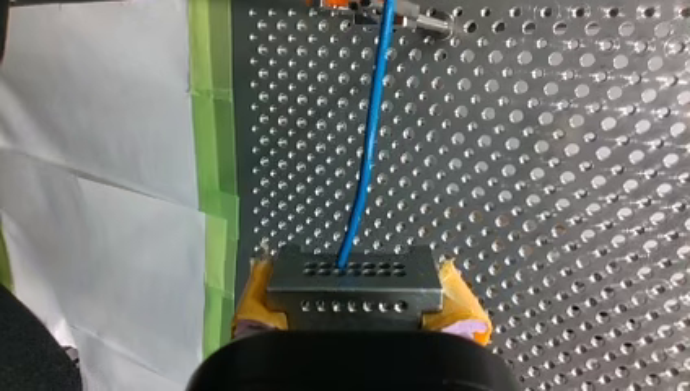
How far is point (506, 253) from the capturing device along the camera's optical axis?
384 millimetres

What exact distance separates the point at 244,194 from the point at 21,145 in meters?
0.367

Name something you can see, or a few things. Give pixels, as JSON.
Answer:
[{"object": "connector", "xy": [355, 282]}]

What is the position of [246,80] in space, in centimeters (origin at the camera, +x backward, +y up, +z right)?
(-44.9, 11.8, -9.2)

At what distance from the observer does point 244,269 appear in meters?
0.508

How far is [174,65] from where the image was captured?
0.483 meters

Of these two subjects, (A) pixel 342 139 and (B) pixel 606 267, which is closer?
(B) pixel 606 267

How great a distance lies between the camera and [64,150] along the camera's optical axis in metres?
0.605

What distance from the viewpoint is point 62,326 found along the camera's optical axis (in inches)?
28.82

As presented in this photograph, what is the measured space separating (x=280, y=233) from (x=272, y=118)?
0.111 meters

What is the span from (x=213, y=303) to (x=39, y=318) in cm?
37.6

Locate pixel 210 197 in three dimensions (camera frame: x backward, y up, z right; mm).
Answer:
(-503, 12, -140)

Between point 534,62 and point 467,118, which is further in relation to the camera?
point 467,118

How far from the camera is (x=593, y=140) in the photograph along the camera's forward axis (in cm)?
34.0

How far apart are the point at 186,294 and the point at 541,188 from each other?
15.76 inches

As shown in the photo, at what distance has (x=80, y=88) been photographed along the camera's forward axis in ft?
1.826

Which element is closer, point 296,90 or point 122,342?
point 296,90

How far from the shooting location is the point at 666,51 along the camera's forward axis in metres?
0.308
